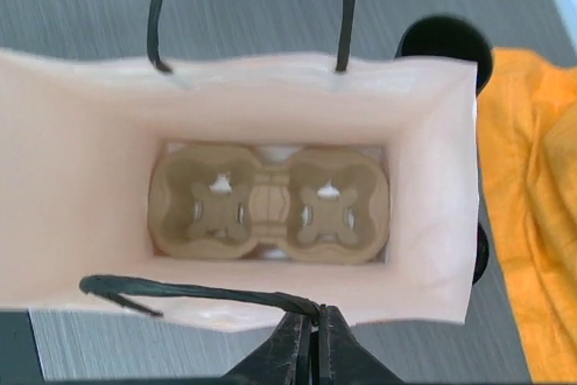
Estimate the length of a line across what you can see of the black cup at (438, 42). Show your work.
Real size: about 8.6 cm
Edges: (408, 29), (492, 66)
Apparent size = sqrt((492 - 408)^2 + (66 - 29)^2) = 92 px
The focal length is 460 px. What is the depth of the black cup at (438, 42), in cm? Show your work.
Depth = focal length * real size / apparent size = 460 * 8.6 / 92 = 43.0 cm
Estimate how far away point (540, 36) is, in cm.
57.5
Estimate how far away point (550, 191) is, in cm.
46.4
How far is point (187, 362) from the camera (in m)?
0.475
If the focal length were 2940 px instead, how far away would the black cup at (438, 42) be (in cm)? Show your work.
Depth = focal length * real size / apparent size = 2940 * 8.6 / 92 = 274.8 cm
